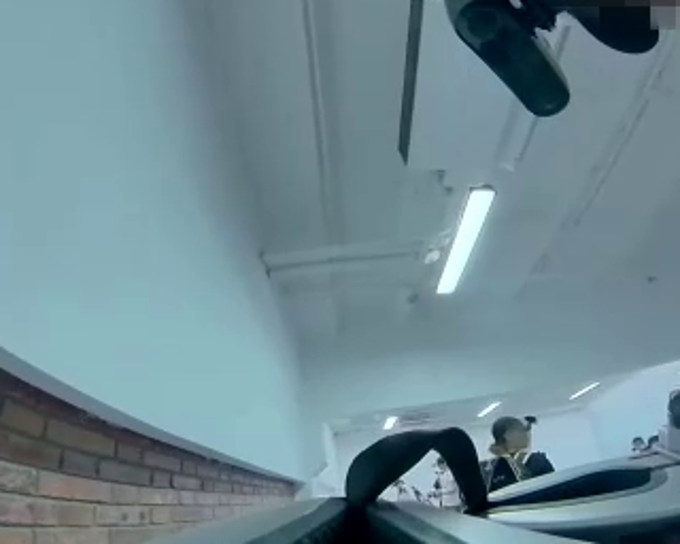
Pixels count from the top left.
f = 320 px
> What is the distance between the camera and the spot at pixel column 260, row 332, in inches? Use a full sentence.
The spot at pixel column 260, row 332 has a depth from the camera of 74.7 inches.
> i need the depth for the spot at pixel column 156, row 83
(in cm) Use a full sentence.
The range from the camera to the spot at pixel column 156, row 83 is 89.0 centimeters.
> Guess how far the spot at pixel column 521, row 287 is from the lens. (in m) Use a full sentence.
From where the picture was taken, the spot at pixel column 521, row 287 is about 3.487 meters away.
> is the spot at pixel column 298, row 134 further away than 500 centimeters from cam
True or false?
false
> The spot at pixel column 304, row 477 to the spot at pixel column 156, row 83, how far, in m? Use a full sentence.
The Euclidean distance from the spot at pixel column 304, row 477 to the spot at pixel column 156, row 83 measures 3.041 meters.
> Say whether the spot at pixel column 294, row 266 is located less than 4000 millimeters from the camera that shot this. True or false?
true
